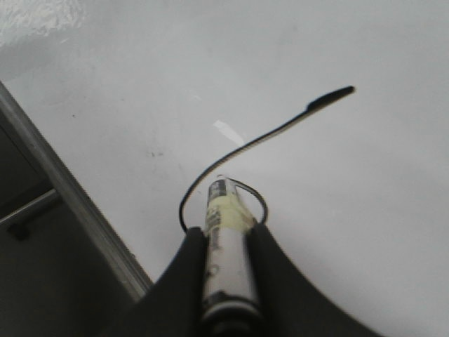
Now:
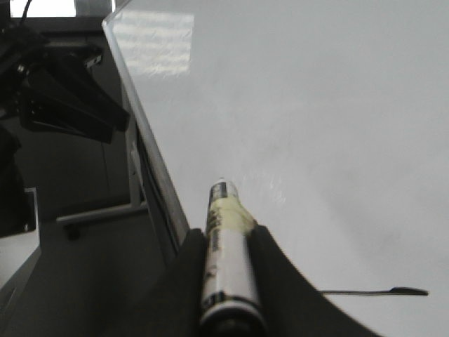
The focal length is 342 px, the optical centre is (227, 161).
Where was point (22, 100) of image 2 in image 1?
moved
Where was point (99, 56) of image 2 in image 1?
moved
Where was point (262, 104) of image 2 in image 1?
out of view
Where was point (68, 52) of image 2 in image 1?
moved
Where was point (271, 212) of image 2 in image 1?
[133, 66]
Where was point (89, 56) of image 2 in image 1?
moved
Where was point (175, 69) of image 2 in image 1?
out of view
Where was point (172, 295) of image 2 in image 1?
on the gripper
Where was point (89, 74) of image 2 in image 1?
moved
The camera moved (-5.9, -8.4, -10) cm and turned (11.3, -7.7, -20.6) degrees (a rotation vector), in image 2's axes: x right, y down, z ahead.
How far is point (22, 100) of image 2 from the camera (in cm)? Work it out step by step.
In image 1: it moved, so can't triangulate
Depth ≈ 26.3 cm
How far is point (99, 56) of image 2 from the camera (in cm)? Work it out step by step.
In image 1: it moved, so can't triangulate
Depth ≈ 30.5 cm
